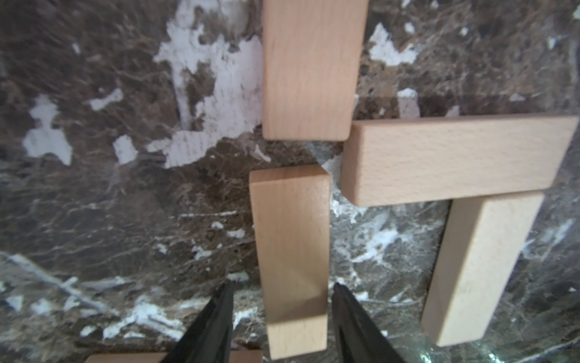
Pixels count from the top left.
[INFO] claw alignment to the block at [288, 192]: Right by 0.1 inches and up by 2.1 inches.
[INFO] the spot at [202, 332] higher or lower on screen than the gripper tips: Lower.
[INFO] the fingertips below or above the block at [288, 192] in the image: Below.
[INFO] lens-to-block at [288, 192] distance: 2.8 inches.
